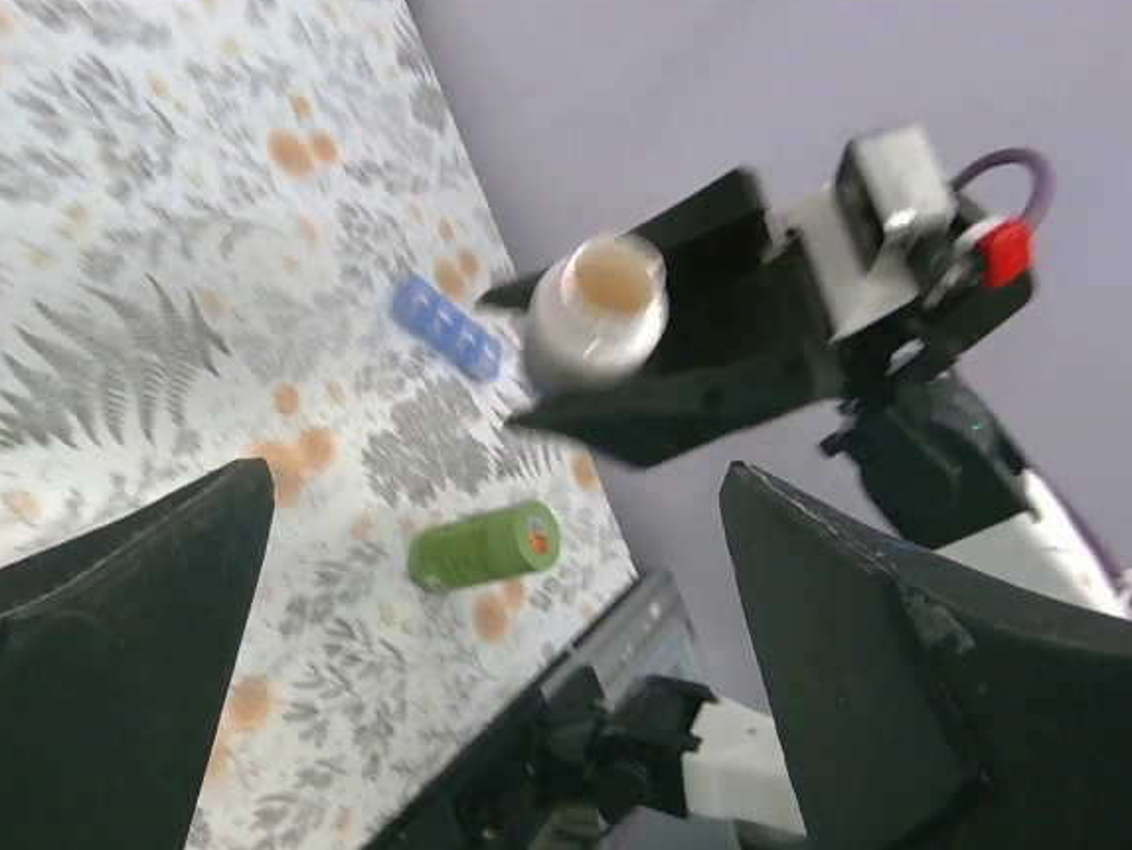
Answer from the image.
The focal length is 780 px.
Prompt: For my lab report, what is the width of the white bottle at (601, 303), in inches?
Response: around 1.9 in

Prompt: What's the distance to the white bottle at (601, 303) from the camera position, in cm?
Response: around 26.7 cm

